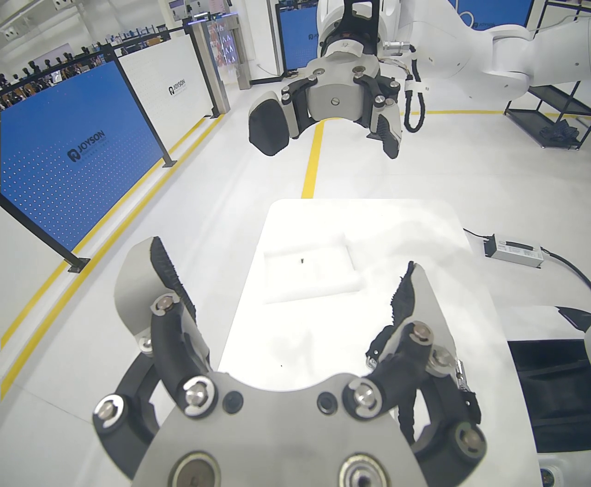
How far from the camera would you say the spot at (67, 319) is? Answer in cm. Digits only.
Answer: 139
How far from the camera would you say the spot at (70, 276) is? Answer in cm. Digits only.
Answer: 166
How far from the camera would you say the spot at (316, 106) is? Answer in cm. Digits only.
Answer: 22
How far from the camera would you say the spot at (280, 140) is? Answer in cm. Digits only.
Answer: 24
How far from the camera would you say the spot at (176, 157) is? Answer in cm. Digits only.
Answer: 277
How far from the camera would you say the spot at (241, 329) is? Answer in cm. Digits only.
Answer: 53
